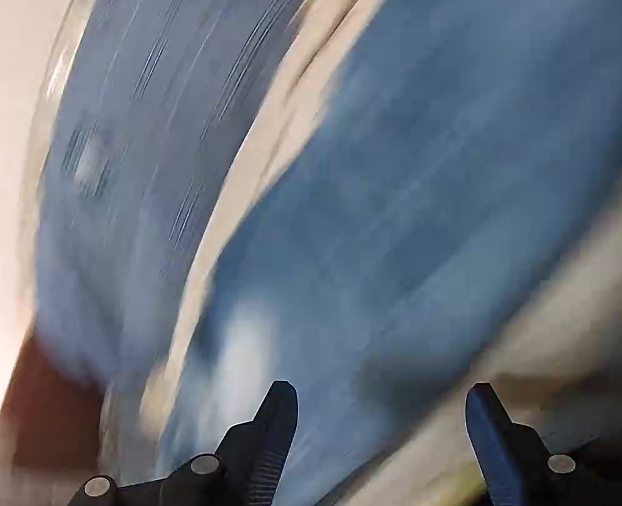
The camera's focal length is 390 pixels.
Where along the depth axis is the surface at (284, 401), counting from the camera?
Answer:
The distance between the lens and the surface at (284, 401) is 4.2 in.
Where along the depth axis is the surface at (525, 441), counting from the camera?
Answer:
The distance between the lens and the surface at (525, 441) is 3.0 in.
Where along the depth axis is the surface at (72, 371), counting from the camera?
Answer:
The distance between the lens and the surface at (72, 371) is 34.0 in.
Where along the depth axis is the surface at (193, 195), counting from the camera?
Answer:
The distance between the lens and the surface at (193, 195) is 23.4 in.
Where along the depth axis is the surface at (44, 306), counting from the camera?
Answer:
The distance between the lens and the surface at (44, 306) is 31.1 in.
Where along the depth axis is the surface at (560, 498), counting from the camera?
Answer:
The distance between the lens and the surface at (560, 498) is 2.1 in.
